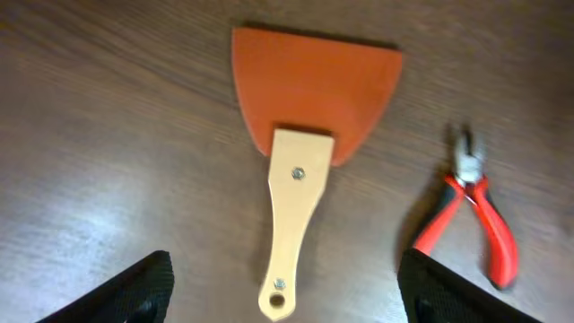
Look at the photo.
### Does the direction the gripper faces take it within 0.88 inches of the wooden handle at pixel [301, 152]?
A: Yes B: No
A

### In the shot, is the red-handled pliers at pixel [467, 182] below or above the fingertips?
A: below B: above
B

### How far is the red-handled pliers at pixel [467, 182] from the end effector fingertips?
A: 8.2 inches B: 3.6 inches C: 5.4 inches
C

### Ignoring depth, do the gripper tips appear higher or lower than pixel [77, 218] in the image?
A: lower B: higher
A

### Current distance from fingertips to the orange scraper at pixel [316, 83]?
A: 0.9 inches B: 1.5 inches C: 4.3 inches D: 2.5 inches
C

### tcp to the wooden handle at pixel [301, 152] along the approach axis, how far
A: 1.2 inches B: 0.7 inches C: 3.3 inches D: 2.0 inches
C

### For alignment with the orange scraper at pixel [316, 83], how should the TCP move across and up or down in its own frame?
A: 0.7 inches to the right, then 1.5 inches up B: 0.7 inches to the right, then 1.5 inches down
A

